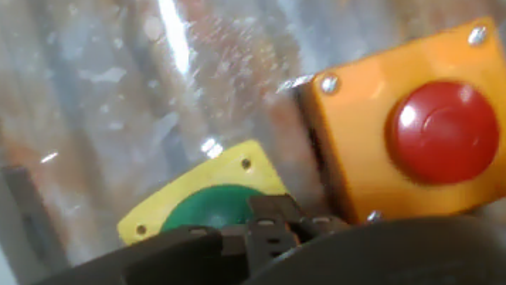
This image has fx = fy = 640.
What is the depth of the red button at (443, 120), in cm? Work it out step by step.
Real span ≈ 3.9 cm
Edges: (443, 81), (443, 183)
Span in pixels = 183 - 81 = 102 px
Distance = focal length × real span / span in pixels = 640 × 3.9 / 102 = 24.5 cm
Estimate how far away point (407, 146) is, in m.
0.252
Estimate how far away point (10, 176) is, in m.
0.307
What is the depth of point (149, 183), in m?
0.337
